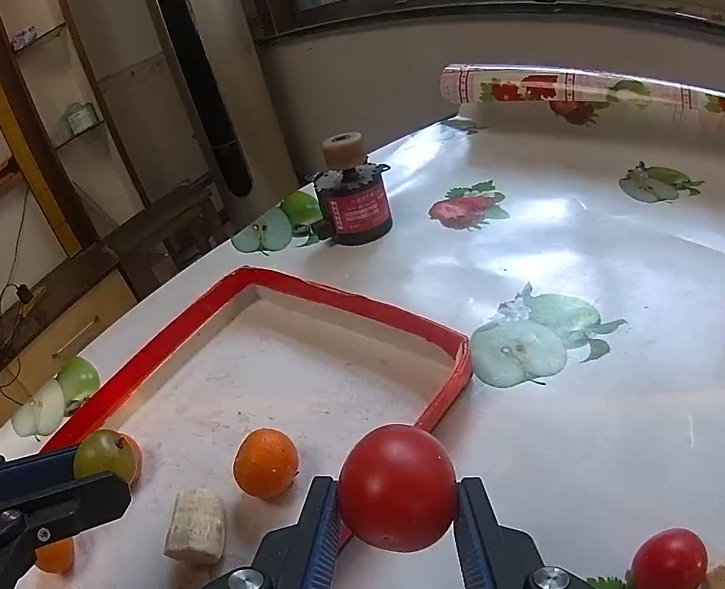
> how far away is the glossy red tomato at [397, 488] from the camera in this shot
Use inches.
4.0
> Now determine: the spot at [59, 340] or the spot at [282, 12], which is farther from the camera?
spot at [282, 12]
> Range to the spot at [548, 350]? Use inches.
10.3
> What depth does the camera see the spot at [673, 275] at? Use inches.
11.3
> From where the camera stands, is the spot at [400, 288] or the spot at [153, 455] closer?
spot at [153, 455]
